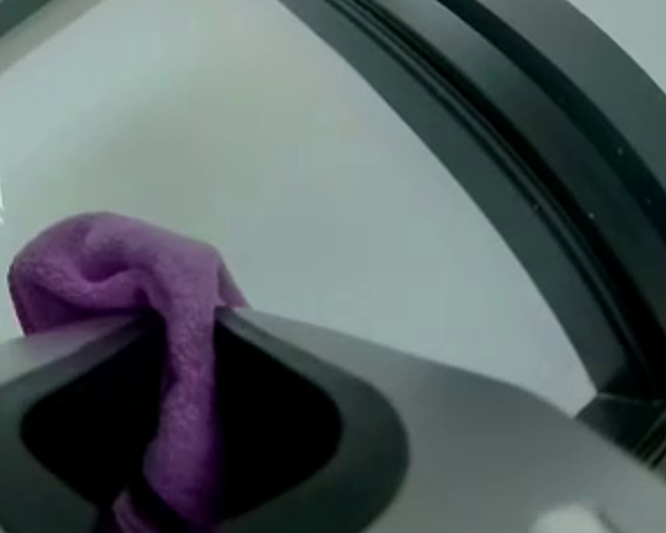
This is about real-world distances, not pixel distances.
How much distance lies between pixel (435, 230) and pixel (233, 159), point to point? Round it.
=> 18 centimetres
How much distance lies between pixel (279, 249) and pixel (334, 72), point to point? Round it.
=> 18 centimetres
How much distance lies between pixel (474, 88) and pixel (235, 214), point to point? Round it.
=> 21 centimetres
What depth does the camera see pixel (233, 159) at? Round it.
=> 30 centimetres
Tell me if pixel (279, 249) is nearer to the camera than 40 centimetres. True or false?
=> True
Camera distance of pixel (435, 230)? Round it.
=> 30 centimetres
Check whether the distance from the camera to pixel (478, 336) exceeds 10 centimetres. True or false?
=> True
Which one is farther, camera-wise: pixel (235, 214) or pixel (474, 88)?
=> Pixel (235, 214)
